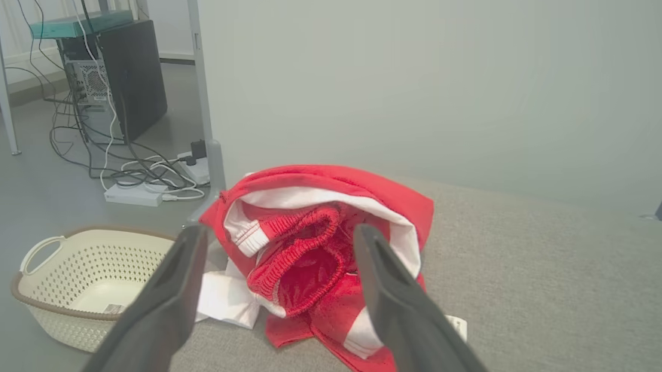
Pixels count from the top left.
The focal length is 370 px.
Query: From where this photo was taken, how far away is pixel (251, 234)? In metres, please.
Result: 0.265
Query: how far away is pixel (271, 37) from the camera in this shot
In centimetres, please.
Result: 78.7
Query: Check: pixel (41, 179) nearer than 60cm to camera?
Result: no
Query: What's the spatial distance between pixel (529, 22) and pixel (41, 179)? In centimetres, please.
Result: 154.9
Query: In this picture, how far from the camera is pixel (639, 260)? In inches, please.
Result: 14.9
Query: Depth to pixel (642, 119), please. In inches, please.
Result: 26.5
